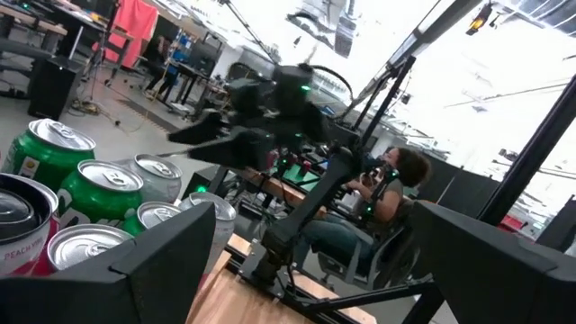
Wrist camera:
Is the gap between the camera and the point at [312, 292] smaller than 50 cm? No.
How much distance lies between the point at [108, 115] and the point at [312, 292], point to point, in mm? Roughly 3943 mm.
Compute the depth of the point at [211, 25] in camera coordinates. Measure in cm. Roughly 542.1 cm.
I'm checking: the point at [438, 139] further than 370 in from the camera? No.
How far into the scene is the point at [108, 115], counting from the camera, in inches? Roughly 147.9 in.
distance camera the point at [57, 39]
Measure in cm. Roughly 318.3 cm.
